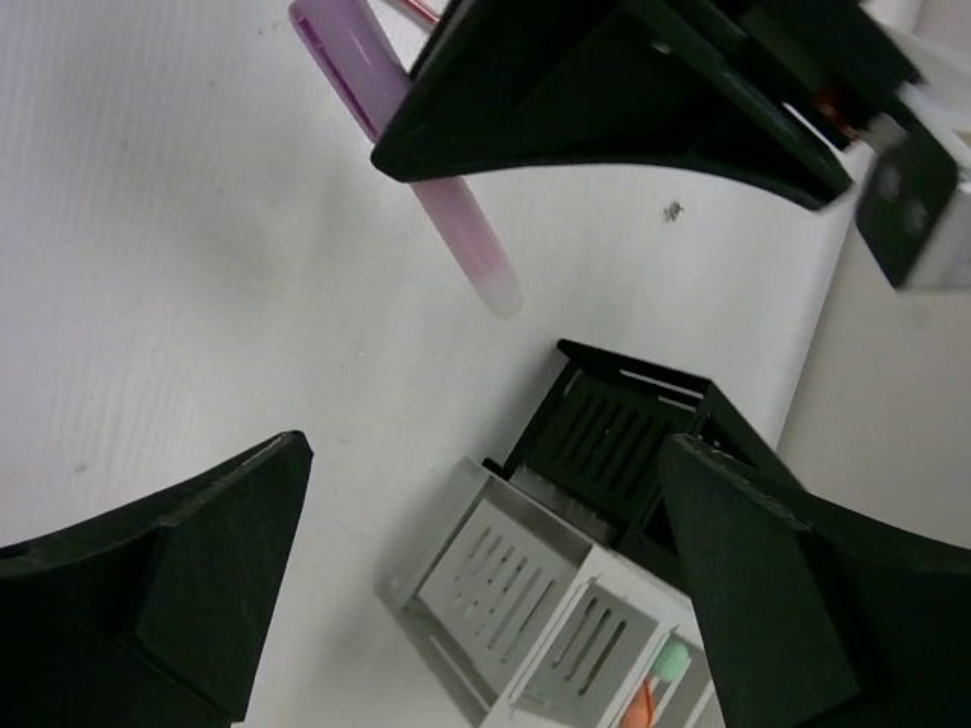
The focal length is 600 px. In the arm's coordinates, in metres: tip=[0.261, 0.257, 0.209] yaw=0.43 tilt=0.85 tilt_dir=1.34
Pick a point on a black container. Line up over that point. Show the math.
Black container: pixel (598, 431)
Spot straight below the gripper: (265, 333)
Offset right in the picture ~ 0.175 m
Offset up in the picture ~ -0.069 m
Picture right, in the arm's axes = (cos(yaw), sin(yaw)) = (cos(0.43), sin(0.43)) = (0.909, 0.417)
Picture up, in the arm's axes = (-sin(yaw), cos(yaw)) = (-0.417, 0.909)
Move = offset right * picture right + offset up * picture up = 0.175 * (0.909, 0.417) + (-0.069) * (-0.417, 0.909) = (0.188, 0.010) m
New position = tip + move = (0.261, 0.257) + (0.188, 0.010) = (0.449, 0.267) m
Length of the move = sqrt(0.188**2 + 0.010**2) = 0.188 m
Lined up before the move (within 0.02 m)? 0.188 >= 0.02, so no
